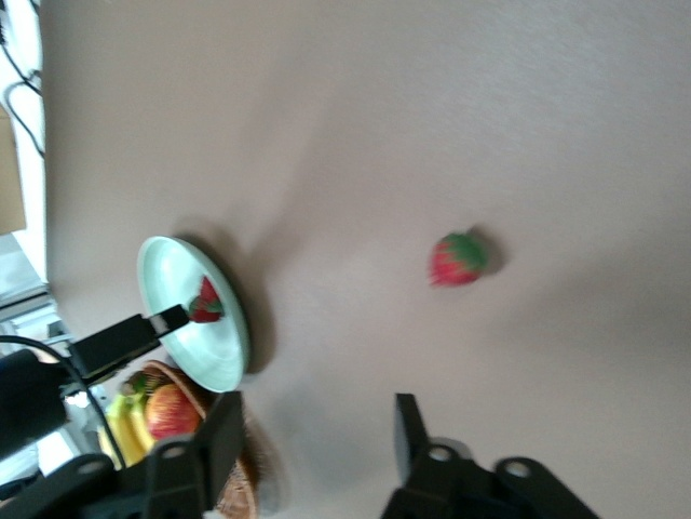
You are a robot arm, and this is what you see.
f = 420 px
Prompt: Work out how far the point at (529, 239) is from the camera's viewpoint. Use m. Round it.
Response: 0.24 m

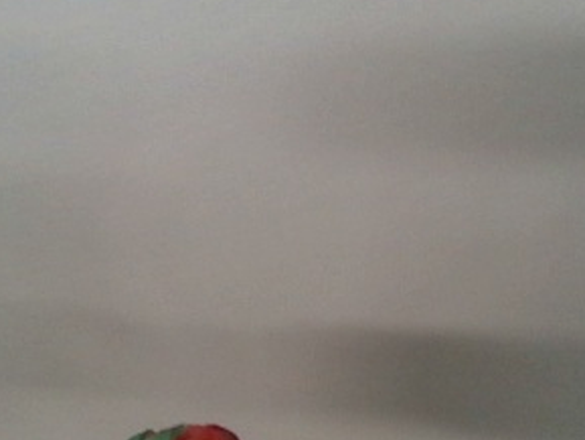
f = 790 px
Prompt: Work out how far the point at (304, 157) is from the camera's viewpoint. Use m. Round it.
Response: 0.23 m

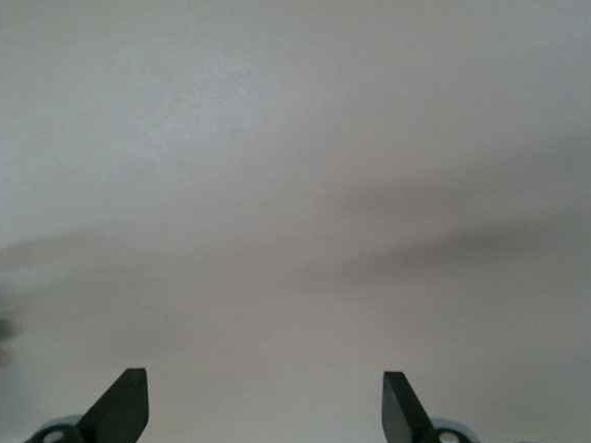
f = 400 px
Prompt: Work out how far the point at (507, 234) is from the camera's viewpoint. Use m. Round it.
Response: 0.43 m

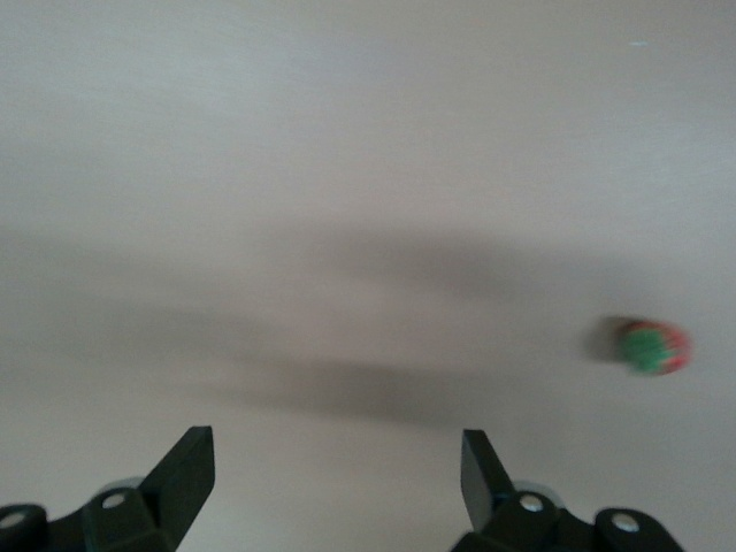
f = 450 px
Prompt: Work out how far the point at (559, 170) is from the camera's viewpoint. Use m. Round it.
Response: 0.24 m

